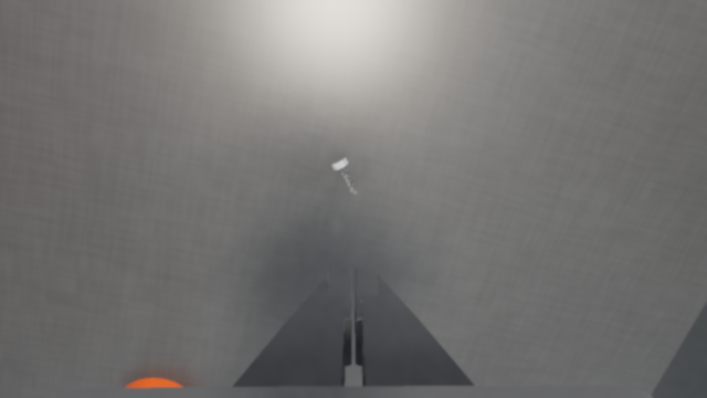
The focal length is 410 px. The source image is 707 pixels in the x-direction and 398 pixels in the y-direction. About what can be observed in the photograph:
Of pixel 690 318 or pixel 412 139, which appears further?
pixel 690 318

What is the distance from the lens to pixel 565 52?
1.165ft

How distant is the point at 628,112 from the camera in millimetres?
375

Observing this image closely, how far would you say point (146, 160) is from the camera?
0.364 m

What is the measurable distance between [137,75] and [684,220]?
530mm

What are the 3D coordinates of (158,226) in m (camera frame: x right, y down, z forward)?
(-0.182, 0.025, 0.384)

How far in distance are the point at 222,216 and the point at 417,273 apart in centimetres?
19.8

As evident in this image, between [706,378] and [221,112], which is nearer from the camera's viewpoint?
[221,112]

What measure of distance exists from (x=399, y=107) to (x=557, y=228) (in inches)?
7.87

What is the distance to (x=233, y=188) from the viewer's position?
37.7cm

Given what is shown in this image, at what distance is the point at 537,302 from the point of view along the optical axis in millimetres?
433

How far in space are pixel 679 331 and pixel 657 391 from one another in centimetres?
131.1

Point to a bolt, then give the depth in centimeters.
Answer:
(344,171), 36.8 centimeters

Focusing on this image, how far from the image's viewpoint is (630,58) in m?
0.360

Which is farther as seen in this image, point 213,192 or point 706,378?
point 706,378

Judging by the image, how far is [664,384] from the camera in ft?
4.668

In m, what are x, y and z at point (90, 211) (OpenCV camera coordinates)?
(-0.241, 0.012, 0.376)

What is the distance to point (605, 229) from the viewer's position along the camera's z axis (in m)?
0.411
